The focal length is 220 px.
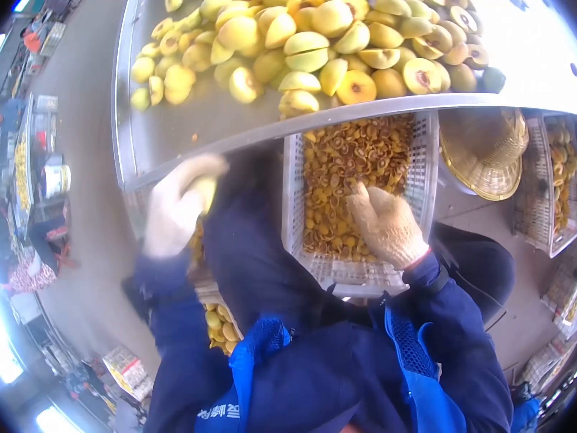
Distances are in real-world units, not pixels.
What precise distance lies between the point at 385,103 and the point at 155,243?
1.201ft

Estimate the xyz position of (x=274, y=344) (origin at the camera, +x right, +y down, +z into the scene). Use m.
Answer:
(-0.026, 0.240, 0.367)

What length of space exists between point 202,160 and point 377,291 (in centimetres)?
50.3

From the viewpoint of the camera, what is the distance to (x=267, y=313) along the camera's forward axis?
396 millimetres

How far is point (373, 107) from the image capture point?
0.914 ft

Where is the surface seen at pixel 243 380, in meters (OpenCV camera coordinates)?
(-0.051, 0.185, 0.197)

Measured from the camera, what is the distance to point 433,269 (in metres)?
0.266

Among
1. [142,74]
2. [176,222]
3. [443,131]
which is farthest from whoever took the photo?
[443,131]

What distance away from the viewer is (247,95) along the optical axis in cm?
31.7

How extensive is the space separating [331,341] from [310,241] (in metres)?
0.476

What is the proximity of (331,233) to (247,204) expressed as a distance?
1.139 ft

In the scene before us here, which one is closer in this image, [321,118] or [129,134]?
[321,118]

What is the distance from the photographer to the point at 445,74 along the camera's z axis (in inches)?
9.65

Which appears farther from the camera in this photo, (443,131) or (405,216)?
(443,131)

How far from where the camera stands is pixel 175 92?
36.4cm

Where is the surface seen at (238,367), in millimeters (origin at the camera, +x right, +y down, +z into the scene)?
(-58, 178, 212)

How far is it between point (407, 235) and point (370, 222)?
0.186ft

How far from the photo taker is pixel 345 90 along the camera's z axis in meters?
0.300

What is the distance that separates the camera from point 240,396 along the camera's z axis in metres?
0.172

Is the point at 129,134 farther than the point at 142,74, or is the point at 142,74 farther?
the point at 129,134

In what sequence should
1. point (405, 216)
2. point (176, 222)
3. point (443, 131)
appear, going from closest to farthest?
point (176, 222), point (405, 216), point (443, 131)

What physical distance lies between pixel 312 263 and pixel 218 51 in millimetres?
615

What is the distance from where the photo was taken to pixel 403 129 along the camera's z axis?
0.516m
